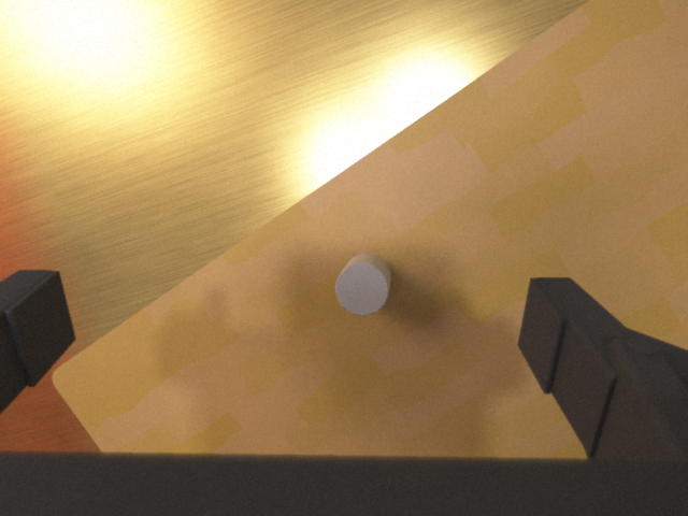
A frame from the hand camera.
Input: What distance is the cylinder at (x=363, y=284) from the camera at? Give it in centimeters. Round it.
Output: 24 centimeters
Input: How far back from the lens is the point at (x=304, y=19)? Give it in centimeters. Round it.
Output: 26 centimeters
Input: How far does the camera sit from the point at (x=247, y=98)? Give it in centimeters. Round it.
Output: 27 centimeters
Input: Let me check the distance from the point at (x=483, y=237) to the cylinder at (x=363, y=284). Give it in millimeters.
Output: 73 millimeters
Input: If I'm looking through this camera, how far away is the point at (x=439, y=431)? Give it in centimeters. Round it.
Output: 29 centimeters
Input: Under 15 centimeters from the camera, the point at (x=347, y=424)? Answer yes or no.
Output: no
